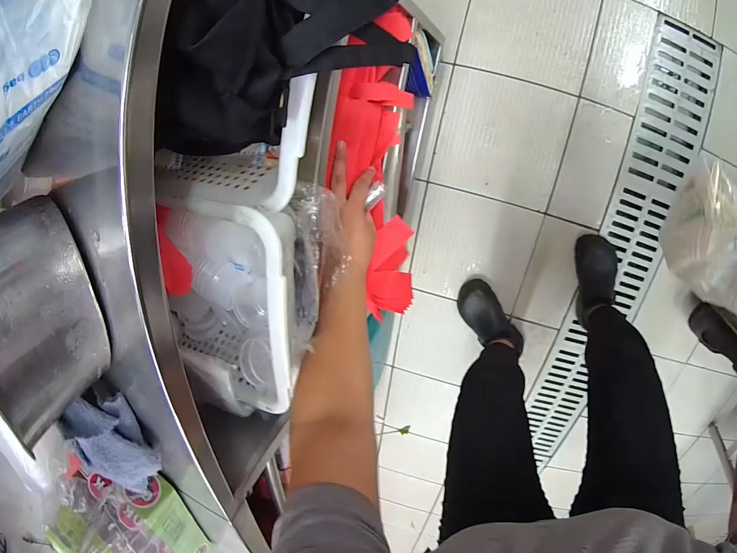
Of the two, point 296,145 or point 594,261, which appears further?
point 594,261

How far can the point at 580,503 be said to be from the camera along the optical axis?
16.45 inches

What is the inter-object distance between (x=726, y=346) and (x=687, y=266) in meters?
0.569

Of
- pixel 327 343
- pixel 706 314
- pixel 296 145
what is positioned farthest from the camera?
pixel 706 314

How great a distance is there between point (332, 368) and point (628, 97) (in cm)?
84.7

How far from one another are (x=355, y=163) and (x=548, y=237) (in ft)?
1.872

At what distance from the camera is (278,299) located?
0.991 feet

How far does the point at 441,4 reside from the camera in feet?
2.218

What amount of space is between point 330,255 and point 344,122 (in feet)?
0.624

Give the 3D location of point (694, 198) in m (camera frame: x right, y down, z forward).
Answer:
(0.433, -0.114, 0.339)

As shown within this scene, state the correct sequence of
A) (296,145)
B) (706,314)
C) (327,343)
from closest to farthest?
(296,145)
(327,343)
(706,314)

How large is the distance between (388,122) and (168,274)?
0.369 metres

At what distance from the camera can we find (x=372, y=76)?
0.464 meters

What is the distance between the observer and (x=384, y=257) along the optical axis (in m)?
0.563

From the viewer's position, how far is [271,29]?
7.92 inches

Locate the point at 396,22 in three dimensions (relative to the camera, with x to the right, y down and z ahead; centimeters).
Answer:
(1.8, -33.8, 40.0)

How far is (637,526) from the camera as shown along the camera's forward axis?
0.589ft

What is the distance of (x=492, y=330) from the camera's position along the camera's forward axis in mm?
919

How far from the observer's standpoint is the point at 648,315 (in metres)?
0.772

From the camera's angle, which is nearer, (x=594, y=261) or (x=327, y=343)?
(x=327, y=343)

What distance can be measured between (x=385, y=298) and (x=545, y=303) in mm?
536

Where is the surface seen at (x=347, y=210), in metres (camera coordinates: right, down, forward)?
(-0.030, -0.087, 0.486)
